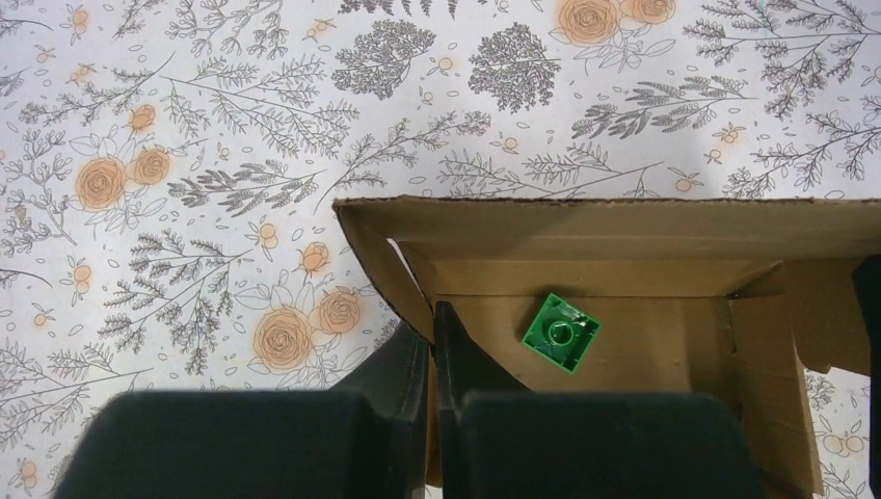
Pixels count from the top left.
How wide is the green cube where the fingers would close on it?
1.3 in
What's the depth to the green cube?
9.9 in
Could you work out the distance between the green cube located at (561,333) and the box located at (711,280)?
3.2 in
